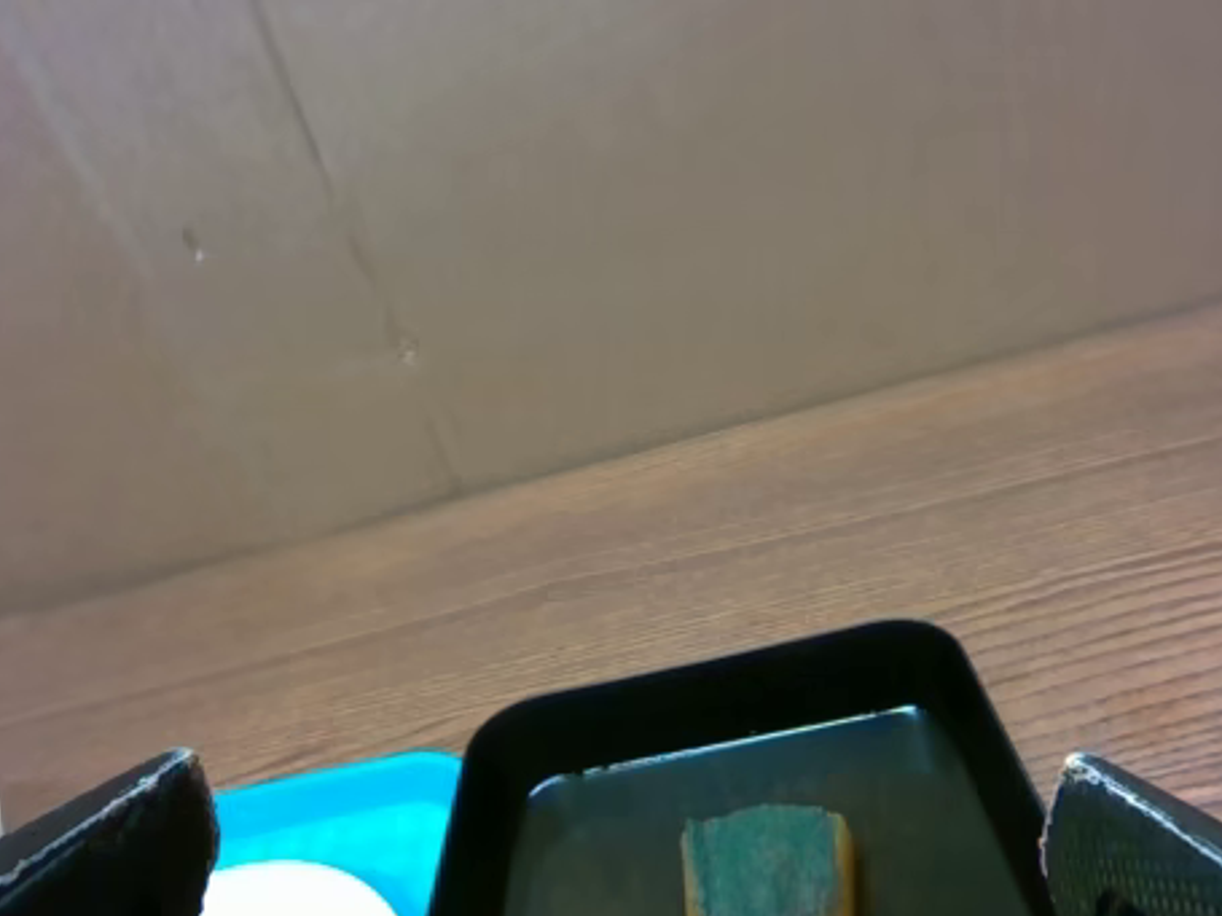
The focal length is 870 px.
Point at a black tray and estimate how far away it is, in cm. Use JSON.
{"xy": [839, 721], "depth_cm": 33.7}
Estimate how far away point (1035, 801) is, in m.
0.25
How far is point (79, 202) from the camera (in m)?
0.56
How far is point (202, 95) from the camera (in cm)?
53.1
